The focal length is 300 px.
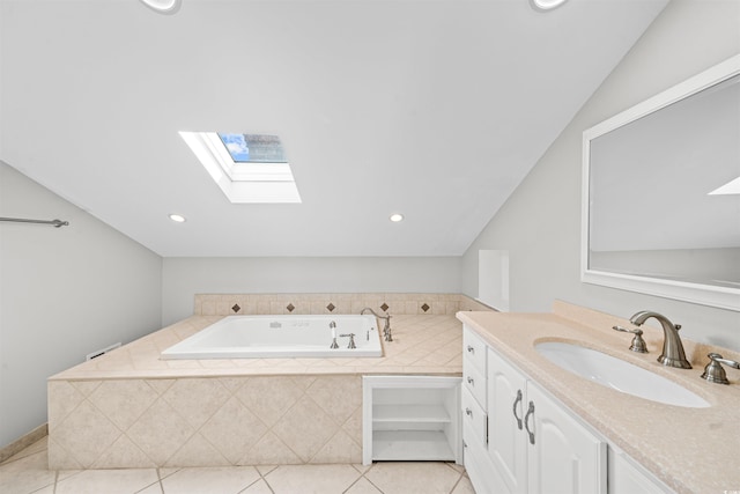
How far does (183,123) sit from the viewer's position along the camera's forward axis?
5.54 feet

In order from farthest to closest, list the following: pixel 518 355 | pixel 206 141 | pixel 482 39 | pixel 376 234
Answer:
pixel 376 234 → pixel 206 141 → pixel 482 39 → pixel 518 355

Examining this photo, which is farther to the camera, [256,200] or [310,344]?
[310,344]

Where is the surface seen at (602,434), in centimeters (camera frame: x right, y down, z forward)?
(53, 42, 67)

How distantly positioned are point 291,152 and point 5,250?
6.38 feet

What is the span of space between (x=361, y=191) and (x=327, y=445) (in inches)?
67.6

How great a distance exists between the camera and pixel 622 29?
3.93ft

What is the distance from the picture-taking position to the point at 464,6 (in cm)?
117

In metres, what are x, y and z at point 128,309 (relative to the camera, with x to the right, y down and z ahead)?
(-2.28, 0.59, 2.82)

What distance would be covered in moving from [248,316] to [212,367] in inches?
44.2

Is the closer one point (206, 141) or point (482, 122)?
point (482, 122)

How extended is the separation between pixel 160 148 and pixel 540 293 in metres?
2.51

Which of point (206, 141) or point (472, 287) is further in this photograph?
point (472, 287)

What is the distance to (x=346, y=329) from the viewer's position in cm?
301

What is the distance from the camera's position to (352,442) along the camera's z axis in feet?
6.08

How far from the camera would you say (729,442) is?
58cm

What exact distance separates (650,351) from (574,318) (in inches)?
15.9

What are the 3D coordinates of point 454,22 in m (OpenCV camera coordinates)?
(0.35, -0.92, 1.22)

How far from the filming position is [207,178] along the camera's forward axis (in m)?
2.14

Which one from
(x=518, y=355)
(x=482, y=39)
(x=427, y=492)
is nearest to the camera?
(x=518, y=355)

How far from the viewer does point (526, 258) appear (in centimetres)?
197

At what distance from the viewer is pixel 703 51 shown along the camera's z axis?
0.96 m

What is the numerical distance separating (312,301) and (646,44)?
9.78 ft
